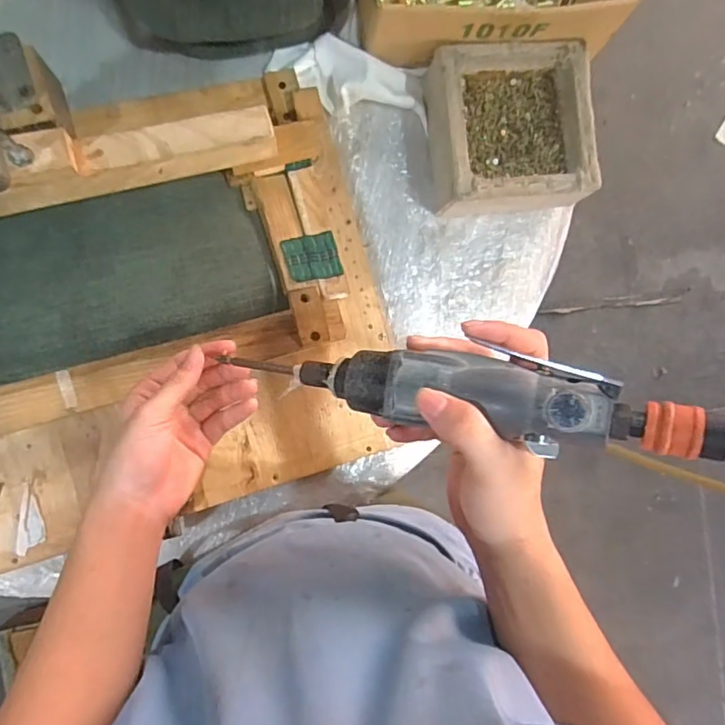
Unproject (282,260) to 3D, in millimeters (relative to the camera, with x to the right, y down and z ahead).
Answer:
(-82, -105, 556)

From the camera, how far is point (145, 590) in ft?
1.288

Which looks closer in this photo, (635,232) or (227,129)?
(227,129)

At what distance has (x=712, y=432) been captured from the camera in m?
0.278

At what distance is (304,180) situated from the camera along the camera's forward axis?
565mm

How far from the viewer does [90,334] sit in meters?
0.513

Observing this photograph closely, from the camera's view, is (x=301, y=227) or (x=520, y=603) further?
(x=301, y=227)

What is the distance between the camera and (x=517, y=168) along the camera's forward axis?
2.083 feet

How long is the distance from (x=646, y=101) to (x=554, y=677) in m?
1.744

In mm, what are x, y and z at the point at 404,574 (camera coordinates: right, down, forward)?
(30, 155, 395)

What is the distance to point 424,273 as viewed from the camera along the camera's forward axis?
643 millimetres

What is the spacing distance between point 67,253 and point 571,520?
1.387 m

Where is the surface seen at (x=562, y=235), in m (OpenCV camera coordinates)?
(0.256, -0.163, 0.695)

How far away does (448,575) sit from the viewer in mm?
414

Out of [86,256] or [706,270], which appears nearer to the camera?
[86,256]

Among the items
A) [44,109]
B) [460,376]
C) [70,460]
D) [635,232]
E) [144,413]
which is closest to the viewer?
[460,376]

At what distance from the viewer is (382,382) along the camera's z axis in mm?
339

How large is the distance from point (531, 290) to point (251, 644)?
0.521 meters

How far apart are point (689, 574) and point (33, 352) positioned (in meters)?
1.771

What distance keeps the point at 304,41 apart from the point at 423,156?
185mm

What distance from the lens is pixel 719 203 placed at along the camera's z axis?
66.27 inches

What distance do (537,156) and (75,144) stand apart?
48.5 centimetres

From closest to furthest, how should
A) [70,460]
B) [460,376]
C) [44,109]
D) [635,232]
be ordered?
[460,376]
[44,109]
[70,460]
[635,232]
